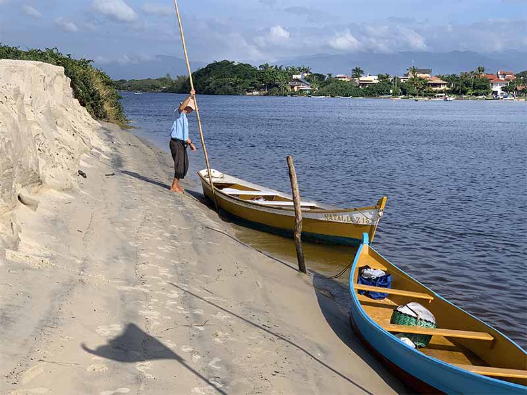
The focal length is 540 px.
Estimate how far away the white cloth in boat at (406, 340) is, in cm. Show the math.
Edges: (396, 334), (415, 347)
Actual size ≈ 31.7 cm
Apparent size = √((415 - 396)² + (347 - 334)²) = 23 px
Depth = focal length × actual size / apparent size = 540 × 31.7 / 23 = 744.3 cm
